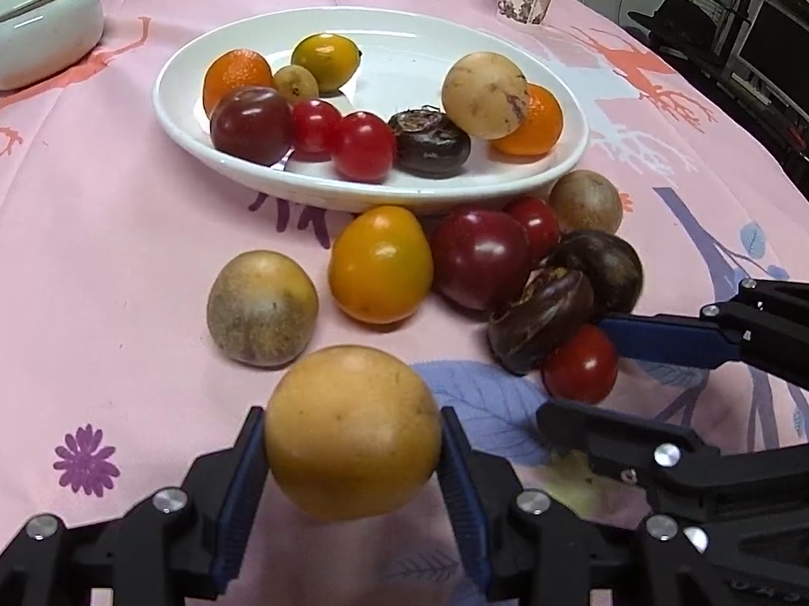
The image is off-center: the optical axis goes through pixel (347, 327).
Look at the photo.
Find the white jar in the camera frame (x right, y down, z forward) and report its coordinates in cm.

(-25.7, -23.5, 25.4)

